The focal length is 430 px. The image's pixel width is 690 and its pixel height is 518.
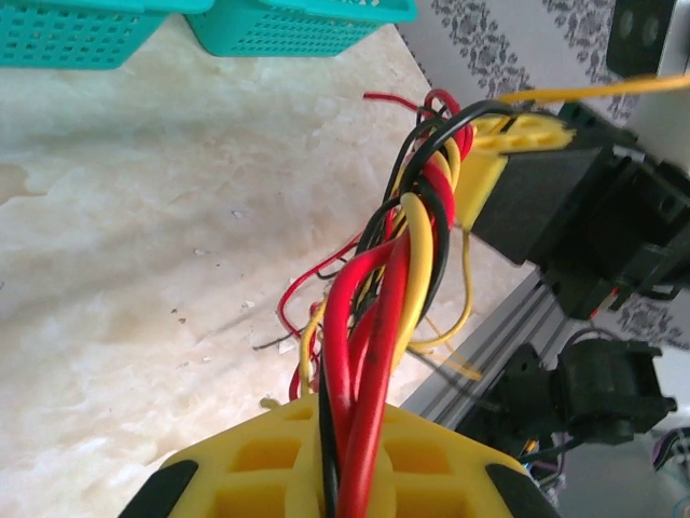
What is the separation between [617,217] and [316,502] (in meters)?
0.173

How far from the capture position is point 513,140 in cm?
17.5

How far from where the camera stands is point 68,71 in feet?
1.022

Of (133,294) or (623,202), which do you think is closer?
(623,202)

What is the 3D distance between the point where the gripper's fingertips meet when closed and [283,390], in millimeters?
238

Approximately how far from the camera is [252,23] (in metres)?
0.362

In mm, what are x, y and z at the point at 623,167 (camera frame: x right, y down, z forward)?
(114, -38, 168)

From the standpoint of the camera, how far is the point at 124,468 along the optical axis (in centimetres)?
24.1

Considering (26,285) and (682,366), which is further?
(682,366)

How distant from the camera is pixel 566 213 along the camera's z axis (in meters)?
0.181

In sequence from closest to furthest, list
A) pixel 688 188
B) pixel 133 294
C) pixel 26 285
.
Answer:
pixel 688 188 < pixel 26 285 < pixel 133 294

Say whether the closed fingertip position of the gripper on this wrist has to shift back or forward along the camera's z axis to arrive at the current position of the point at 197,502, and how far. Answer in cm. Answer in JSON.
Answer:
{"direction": "back", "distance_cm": 3.9}

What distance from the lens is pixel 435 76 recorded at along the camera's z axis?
0.732 meters

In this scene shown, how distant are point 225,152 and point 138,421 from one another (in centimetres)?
22.7

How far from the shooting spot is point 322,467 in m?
0.061

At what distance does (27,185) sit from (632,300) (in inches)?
29.77

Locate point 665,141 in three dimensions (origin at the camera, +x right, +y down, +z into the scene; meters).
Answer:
(0.141, -0.052, 0.181)

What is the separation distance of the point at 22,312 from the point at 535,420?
438 millimetres

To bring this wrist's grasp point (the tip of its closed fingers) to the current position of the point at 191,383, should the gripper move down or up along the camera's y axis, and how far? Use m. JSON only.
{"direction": "down", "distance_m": 0.046}

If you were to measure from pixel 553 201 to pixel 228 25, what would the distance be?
317 mm

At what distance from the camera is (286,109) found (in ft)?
1.447

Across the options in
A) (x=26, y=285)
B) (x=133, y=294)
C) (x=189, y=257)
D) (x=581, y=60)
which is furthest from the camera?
(x=581, y=60)

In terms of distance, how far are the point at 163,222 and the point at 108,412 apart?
0.443 feet

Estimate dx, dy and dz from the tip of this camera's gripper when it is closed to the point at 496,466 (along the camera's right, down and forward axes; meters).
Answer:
(0.023, -0.004, -0.030)

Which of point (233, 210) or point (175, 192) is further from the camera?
point (233, 210)

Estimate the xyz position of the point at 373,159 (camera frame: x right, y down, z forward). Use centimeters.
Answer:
(4.2, -12.2, 50.1)

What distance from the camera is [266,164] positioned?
1.299 ft
